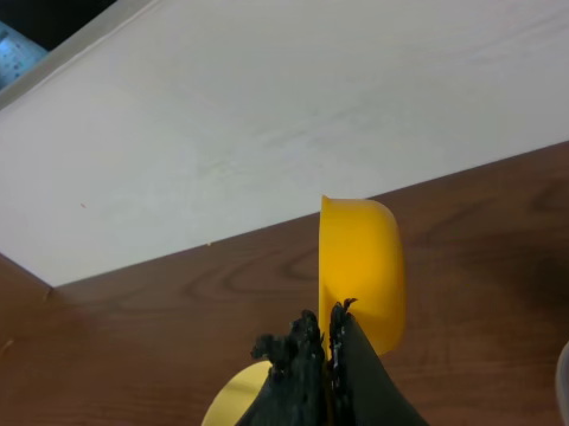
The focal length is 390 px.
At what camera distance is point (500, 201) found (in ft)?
1.43

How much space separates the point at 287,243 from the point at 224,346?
0.17 metres

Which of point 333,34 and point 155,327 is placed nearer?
point 333,34

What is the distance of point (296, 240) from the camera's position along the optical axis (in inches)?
23.05

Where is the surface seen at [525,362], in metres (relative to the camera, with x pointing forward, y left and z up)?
(0.308, -0.203, -0.127)

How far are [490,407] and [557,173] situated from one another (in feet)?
0.92

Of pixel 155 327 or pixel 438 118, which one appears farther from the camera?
pixel 155 327

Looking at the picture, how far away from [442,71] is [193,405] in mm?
490

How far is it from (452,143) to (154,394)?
51.0 centimetres

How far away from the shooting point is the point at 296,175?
56.4 cm

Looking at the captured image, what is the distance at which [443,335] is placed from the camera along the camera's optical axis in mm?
363

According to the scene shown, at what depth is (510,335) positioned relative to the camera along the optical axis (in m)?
0.33

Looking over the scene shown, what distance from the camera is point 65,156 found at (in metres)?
0.64

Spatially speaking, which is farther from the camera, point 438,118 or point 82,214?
point 82,214

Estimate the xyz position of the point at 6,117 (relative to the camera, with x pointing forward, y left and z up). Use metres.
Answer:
(0.612, 0.420, 0.145)

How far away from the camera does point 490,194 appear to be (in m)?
0.45

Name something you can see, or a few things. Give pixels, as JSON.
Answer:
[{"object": "yellow scoop", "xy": [359, 272]}]

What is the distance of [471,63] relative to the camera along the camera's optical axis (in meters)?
0.41
